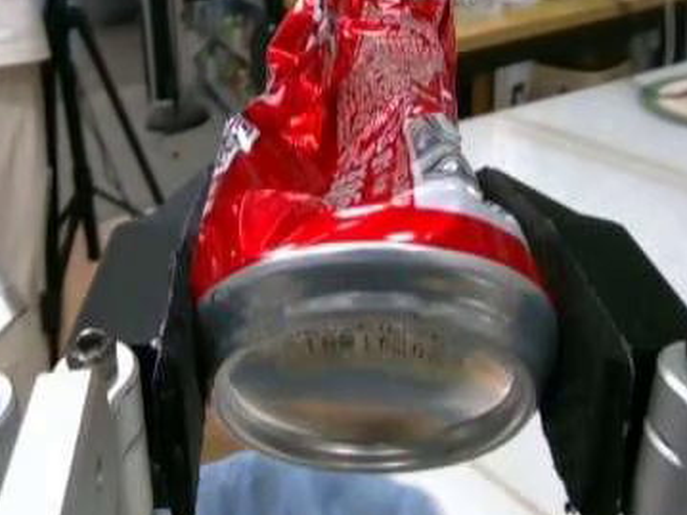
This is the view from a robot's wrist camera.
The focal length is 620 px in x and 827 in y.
Estimate depth: point column 295, row 56. Use m.

0.12

If I'm looking through this camera, how far away is point column 316, row 157? Use m.

0.11

Please compare point column 544, row 41 and point column 467, row 510 and say which is nearer to the camera.

point column 467, row 510

When you look at this photo, can you tell me which of the two, point column 64, row 146 or point column 670, row 468, is positioned farther away from the camera that took it?

point column 64, row 146

Find the distance between point column 69, row 173 and point column 64, row 146. Use m.

0.06

depth of point column 69, row 173
Use m.

1.29

Measure point column 295, row 56 to point column 670, row 468, straight line. Use m.

0.08

